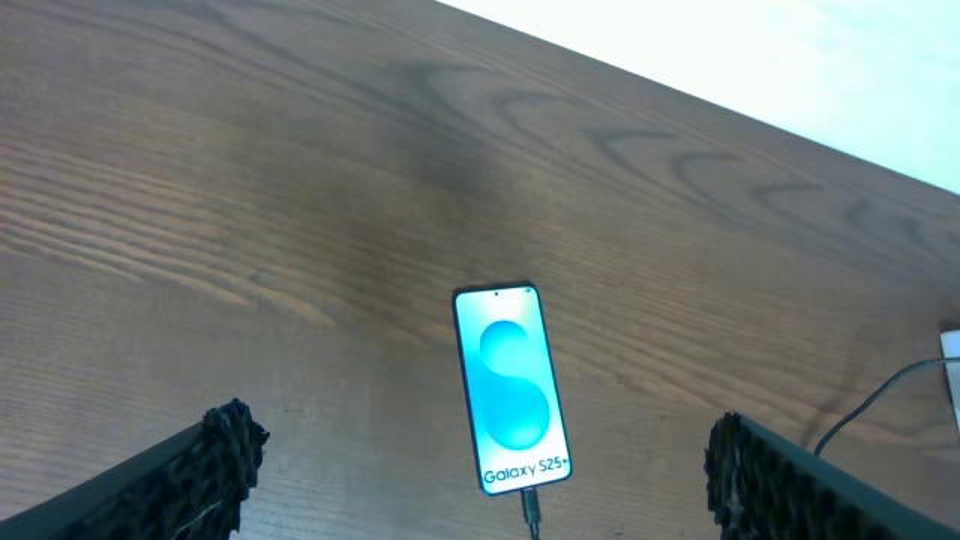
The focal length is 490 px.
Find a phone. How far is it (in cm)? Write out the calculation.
Position in the image: (518, 432)
Opposite edges: (495, 286), (527, 486)
Apparent size = √((527 − 495)² + (486 − 286)²) = 203 px
Real size ≈ 15.8 cm
Distance = focal length × real size ÷ apparent size = 490 × 15.8 ÷ 203 = 38.1 cm
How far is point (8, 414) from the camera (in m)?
0.303
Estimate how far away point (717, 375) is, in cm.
45.2
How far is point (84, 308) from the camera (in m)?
0.331
